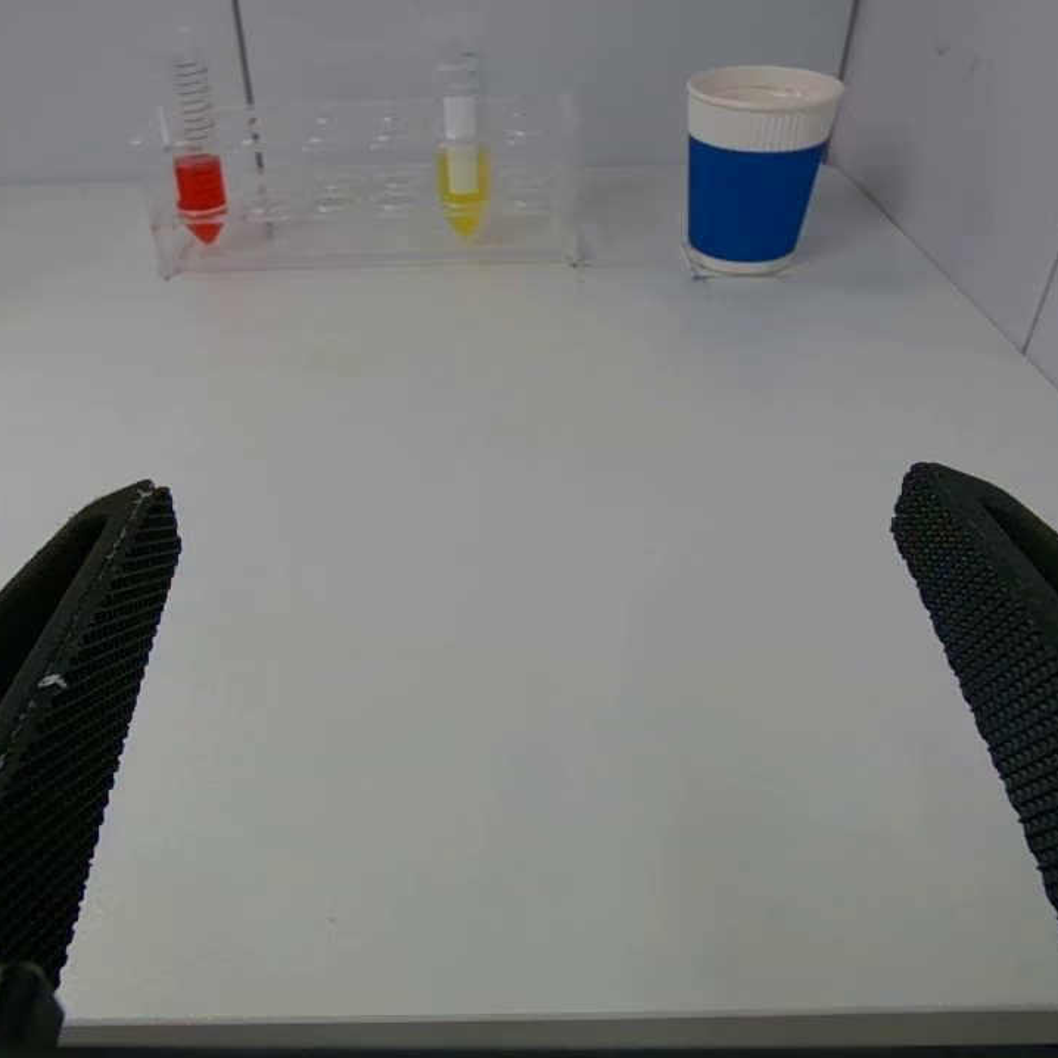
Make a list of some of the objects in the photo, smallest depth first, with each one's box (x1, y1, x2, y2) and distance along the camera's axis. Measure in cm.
blue white paper cup: [687, 66, 844, 274], 46.6 cm
test tube: [436, 22, 489, 242], 50.8 cm
test tube: [172, 28, 227, 245], 52.3 cm
clear test tube rack: [139, 96, 579, 278], 60.3 cm

